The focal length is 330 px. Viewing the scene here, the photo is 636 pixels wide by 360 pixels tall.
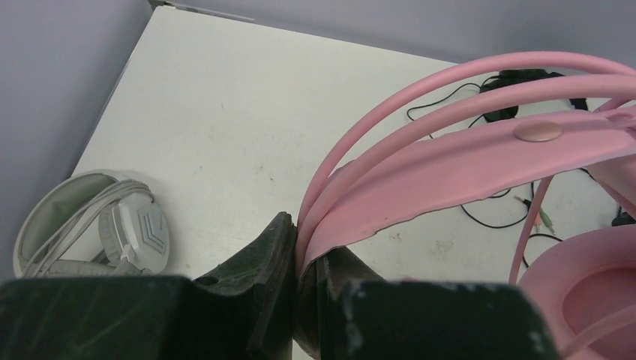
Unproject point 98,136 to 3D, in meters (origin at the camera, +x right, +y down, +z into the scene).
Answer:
(-0.359, -0.079, 0.530)

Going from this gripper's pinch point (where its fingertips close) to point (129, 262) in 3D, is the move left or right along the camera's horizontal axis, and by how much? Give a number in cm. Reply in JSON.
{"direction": "left", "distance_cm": 21.4}

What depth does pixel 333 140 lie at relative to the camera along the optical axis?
0.537 m

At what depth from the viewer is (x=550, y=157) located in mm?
85

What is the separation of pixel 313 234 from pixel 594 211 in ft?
1.962

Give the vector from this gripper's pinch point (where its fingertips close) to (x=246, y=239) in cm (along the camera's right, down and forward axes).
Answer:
(-9.8, 6.5, 33.0)

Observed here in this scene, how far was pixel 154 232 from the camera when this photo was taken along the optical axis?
0.411 m

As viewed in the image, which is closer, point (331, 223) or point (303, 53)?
point (331, 223)

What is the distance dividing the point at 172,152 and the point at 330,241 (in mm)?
494

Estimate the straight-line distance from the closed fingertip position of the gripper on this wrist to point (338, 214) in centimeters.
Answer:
5.2

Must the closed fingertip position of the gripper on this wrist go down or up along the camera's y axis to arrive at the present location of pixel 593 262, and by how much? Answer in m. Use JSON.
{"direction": "down", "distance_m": 0.024}

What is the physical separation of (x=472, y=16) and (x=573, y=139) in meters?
0.534

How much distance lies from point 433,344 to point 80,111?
0.663 metres

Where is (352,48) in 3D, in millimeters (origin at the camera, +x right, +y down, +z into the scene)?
(68, -253, 604)

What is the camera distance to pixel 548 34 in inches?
20.29

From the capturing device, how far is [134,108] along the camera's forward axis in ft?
1.805

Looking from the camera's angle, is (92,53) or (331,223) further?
(92,53)

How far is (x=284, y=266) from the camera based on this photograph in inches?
3.84

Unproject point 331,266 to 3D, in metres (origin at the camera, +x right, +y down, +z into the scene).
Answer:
(0.004, 0.022, 0.087)

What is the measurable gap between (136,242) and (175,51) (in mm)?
381

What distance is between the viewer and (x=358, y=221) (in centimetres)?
9.4

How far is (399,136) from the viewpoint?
0.093m

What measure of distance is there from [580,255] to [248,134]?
0.460 meters

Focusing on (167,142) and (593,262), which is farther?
(167,142)

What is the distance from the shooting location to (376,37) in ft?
1.981

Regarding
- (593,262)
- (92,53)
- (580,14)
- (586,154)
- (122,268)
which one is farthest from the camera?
(92,53)

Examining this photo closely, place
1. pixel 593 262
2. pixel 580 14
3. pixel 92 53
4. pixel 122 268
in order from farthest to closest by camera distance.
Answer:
pixel 92 53
pixel 580 14
pixel 122 268
pixel 593 262
